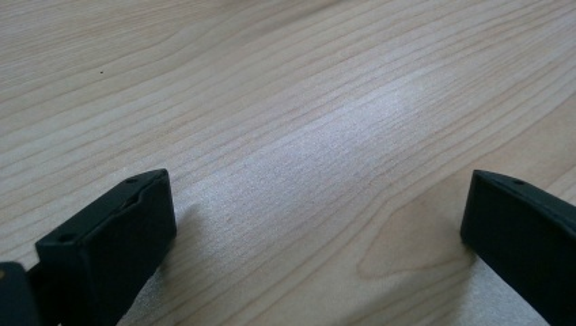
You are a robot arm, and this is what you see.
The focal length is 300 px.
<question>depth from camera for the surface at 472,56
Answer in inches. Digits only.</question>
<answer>5.2</answer>
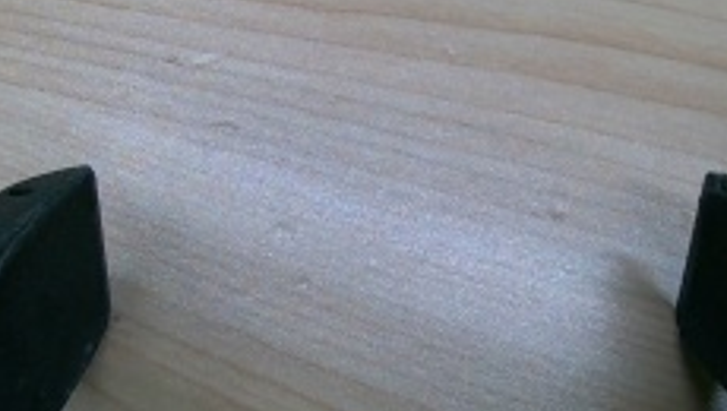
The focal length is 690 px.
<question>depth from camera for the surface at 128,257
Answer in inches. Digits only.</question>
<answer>4.1</answer>
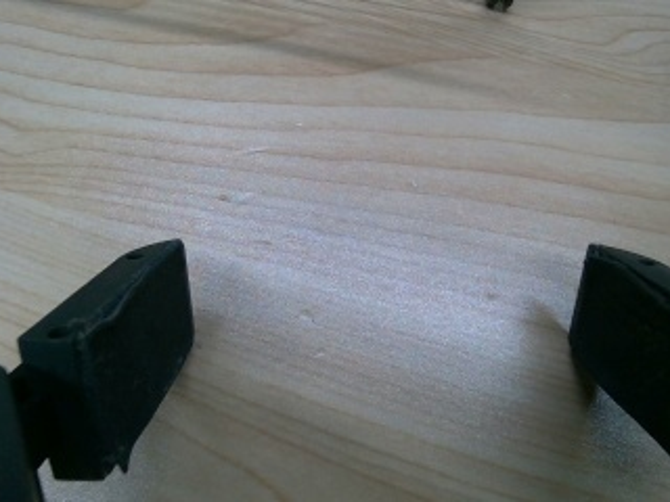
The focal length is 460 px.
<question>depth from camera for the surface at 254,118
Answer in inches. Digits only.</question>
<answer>5.1</answer>
